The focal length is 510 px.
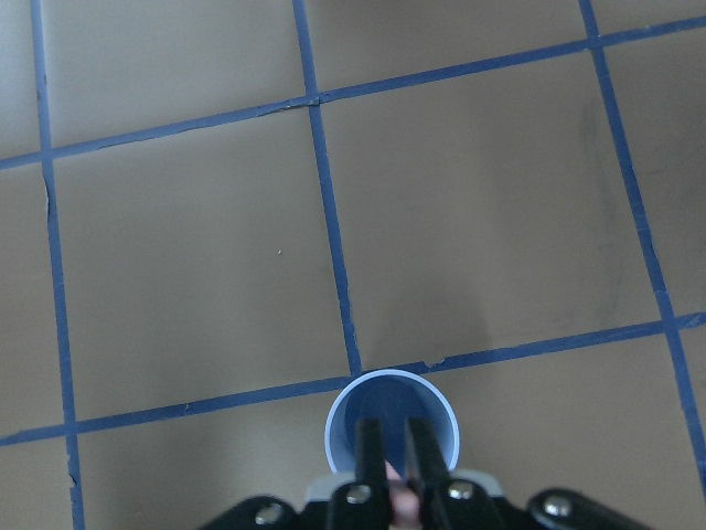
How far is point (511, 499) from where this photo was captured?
15.18 inches

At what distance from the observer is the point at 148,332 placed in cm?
42.7

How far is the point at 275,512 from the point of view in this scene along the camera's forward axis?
0.104m

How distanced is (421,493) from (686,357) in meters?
0.357

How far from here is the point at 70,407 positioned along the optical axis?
42.4 centimetres

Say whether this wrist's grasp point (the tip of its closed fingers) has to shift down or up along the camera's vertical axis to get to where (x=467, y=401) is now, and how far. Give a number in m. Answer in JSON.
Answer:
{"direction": "down", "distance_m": 0.048}

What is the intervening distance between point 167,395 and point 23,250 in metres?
0.183

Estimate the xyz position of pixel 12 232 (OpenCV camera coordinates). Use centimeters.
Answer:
(-30.1, -2.9, 44.8)

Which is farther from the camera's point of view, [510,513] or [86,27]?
[86,27]

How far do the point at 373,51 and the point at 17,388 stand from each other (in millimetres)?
416

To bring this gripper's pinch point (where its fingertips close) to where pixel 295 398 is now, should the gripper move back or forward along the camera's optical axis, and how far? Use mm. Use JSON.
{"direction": "forward", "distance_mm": 249}

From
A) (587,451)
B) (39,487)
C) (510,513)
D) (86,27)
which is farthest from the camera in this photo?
(86,27)

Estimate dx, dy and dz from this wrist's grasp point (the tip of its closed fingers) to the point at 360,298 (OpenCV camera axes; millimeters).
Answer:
(-8, -30, 255)

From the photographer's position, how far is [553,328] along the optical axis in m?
0.400

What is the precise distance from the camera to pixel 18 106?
0.464m

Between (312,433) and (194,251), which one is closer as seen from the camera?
(312,433)

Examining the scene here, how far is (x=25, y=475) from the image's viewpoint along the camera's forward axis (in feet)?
1.376

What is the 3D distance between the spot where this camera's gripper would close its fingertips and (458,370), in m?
0.252

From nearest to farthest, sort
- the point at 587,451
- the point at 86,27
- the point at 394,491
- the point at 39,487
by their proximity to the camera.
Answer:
1. the point at 394,491
2. the point at 587,451
3. the point at 39,487
4. the point at 86,27

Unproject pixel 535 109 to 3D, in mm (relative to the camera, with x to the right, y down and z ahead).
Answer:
(149, -128, 424)

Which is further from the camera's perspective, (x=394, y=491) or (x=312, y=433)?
(x=312, y=433)

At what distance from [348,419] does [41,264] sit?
30.2 cm

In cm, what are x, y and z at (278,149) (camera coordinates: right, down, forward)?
(-6.6, -9.8, 43.8)

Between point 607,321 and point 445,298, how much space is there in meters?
0.125

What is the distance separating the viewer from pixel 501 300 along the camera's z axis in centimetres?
40.6

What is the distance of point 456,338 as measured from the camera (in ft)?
1.328

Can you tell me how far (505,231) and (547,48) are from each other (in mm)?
161
